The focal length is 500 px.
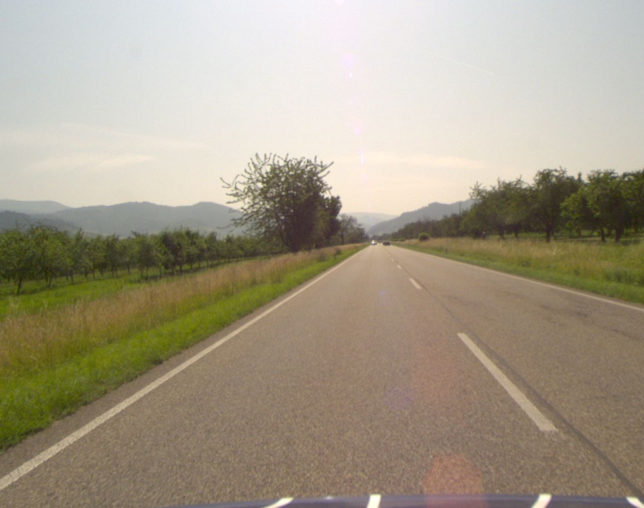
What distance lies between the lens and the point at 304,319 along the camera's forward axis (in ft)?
36.7

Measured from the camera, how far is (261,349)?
815 centimetres

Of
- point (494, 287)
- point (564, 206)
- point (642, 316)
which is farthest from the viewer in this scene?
point (564, 206)

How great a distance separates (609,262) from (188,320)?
1607 centimetres

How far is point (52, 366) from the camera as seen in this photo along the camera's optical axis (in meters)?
8.53

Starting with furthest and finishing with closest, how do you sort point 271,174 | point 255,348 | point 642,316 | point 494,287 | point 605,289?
point 271,174 → point 494,287 → point 605,289 → point 642,316 → point 255,348

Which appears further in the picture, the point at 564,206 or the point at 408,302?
the point at 564,206

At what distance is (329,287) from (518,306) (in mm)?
8233

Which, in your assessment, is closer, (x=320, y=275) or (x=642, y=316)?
(x=642, y=316)

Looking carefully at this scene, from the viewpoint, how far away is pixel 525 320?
30.9 feet

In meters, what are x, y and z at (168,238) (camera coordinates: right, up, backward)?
(-16.51, 1.75, -57.54)

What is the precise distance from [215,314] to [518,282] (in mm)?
9995

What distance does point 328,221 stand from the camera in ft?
203

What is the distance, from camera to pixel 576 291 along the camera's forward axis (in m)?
13.2

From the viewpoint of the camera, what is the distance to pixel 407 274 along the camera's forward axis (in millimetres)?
22932

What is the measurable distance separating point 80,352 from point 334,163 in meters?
41.9

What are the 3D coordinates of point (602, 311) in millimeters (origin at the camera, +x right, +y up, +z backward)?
(5775, -1190, -9730)

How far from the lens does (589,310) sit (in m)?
10.1

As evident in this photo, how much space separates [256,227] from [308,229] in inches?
252

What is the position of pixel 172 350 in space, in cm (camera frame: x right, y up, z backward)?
(-231, -152, -830)

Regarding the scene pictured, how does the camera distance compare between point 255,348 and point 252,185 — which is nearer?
point 255,348

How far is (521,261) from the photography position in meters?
25.5

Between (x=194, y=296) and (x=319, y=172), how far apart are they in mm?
35892
